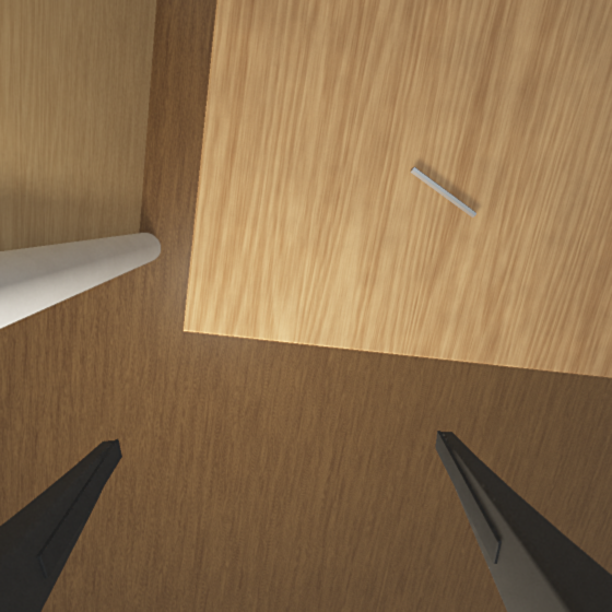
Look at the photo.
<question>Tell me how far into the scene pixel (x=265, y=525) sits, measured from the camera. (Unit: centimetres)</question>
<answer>Depth: 147.5 cm.</answer>
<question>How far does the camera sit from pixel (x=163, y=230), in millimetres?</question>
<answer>That's 1182 mm.</answer>
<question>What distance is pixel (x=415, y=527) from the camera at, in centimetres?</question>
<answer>Approximately 158.9 cm.</answer>
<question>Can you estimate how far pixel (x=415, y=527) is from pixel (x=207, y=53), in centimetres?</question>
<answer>Roughly 188.0 cm in a straight line.</answer>
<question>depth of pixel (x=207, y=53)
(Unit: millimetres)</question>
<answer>That's 1094 mm.</answer>
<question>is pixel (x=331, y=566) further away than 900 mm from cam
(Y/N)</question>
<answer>Y</answer>
